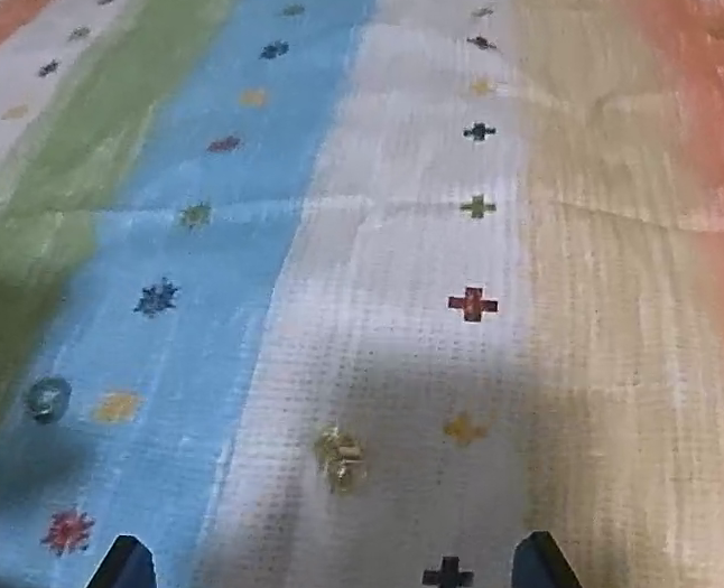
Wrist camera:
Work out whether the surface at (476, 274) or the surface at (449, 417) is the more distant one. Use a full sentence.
Comparing the surface at (449, 417) and the surface at (476, 274), the more distant object is the surface at (476, 274).
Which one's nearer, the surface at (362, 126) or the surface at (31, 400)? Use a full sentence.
Between the surface at (31, 400) and the surface at (362, 126), the nearer to the camera turns out to be the surface at (31, 400).
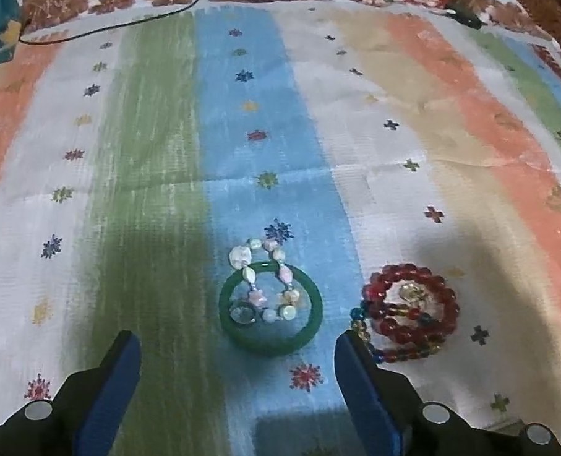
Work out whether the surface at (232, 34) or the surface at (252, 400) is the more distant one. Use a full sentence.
Comparing the surface at (252, 400) and the surface at (232, 34), the more distant object is the surface at (232, 34).
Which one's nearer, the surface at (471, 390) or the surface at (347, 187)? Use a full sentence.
Between the surface at (347, 187) and the surface at (471, 390), the nearer to the camera turns out to be the surface at (471, 390).
